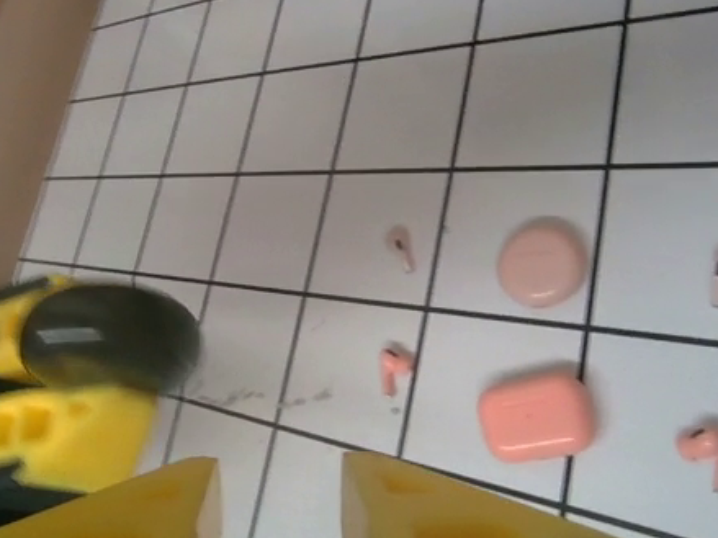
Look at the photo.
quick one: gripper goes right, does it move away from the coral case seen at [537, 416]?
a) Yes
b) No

b)

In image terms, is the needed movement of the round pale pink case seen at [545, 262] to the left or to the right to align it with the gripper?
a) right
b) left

b)

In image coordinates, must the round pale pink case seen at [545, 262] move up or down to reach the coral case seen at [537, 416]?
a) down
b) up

a)

